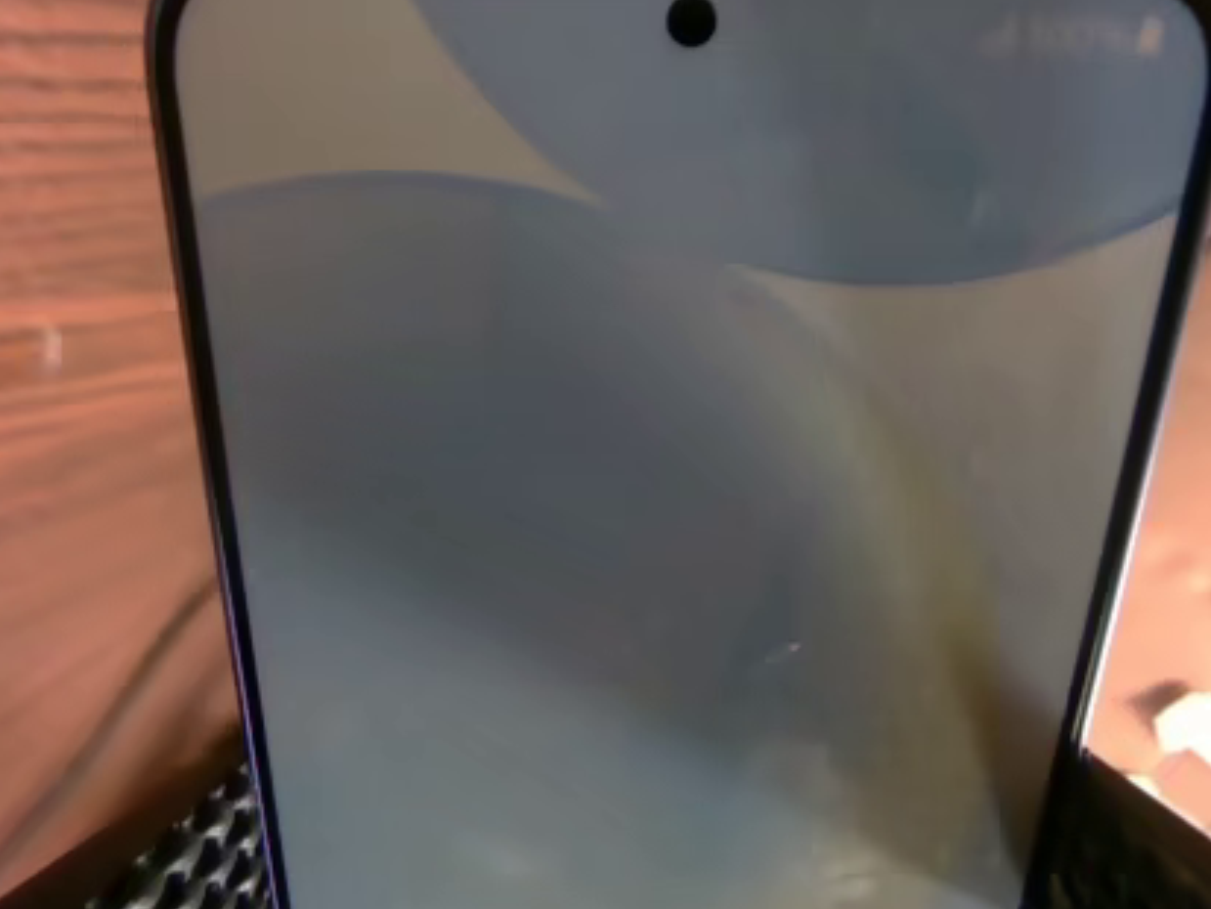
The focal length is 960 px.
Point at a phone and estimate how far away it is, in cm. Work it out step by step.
Location: (693, 230)
Opposite edges: (206, 463), (1145, 463)
Apparent span = 1145 - 206 = 939 px
True span: about 7.8 cm
Distance = focal length * true span / apparent span = 960 * 7.8 / 939 = 8.0 cm
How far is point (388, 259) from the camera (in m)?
0.074
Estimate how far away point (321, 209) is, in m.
0.073
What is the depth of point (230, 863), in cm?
8.3
